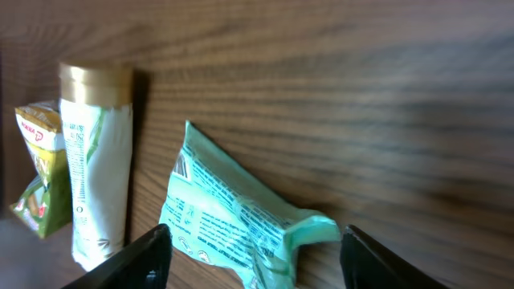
Q1. What about the light blue packet at pixel <239, 229>, within 0.02m of the jaw tips? (Y/N)
A1. N

